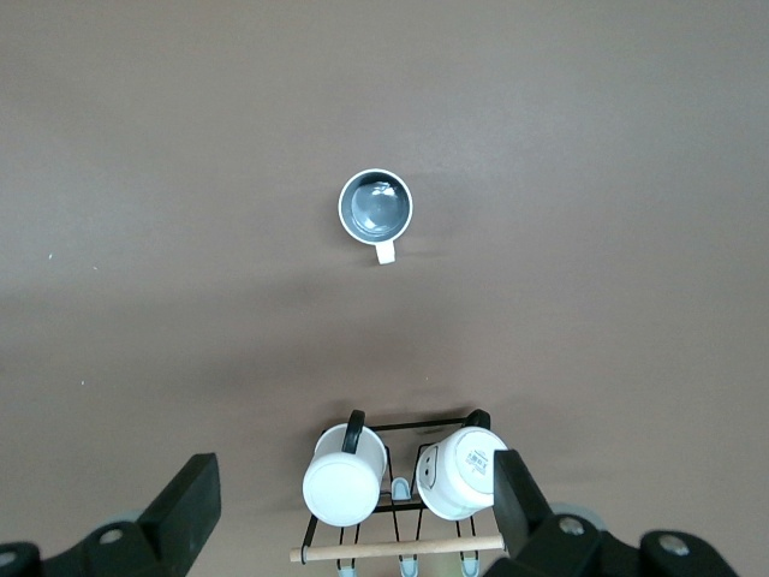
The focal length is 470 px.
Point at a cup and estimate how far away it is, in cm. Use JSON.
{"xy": [343, 477], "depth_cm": 52.2}
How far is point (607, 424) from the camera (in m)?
0.65
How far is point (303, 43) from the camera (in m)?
0.57
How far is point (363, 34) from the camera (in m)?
0.57
